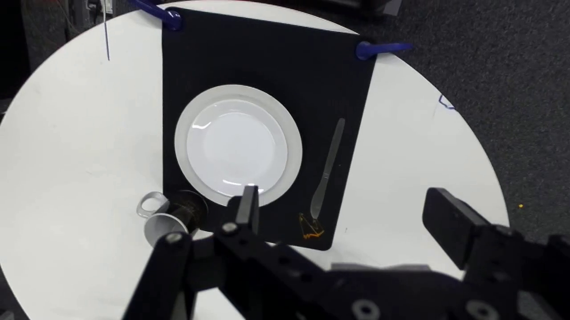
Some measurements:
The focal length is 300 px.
I want to know how far the knife seen at <331, 162> is from the camera. I need it in cm.

Its depth is about 58.9 centimetres.

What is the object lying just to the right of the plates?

It's a knife.

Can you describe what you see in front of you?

I'm looking down at a round white table with a black mat on it, held at its top corners by blue clamps. White dishware and a knife are laid out on the mat, and a white mug lies near its lower left edge. Black parts of my gripper fill much of the bottom of the view, and dark carpet shows around the table.

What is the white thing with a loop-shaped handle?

It's a mug.

